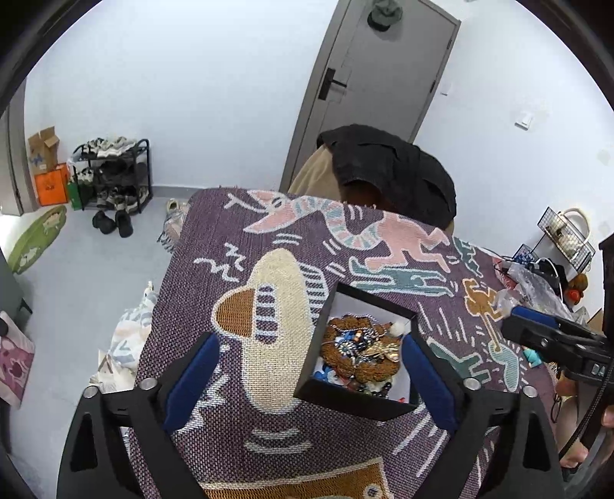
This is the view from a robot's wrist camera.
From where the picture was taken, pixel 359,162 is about 55.5 cm away.
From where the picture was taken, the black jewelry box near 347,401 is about 17.7 cm away.
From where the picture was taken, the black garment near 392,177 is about 61.0 cm away.
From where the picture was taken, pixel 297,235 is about 38.2 cm away.
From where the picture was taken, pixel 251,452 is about 15.1 cm away.
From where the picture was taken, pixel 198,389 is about 8.0 cm away.
